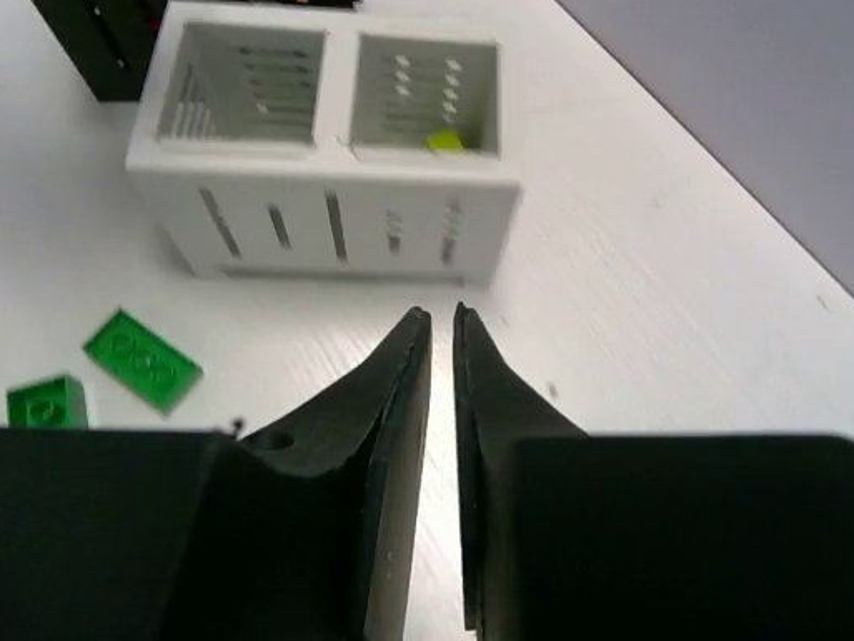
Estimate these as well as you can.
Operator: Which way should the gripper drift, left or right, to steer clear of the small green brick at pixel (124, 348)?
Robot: right
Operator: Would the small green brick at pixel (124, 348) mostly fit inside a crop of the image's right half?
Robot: no
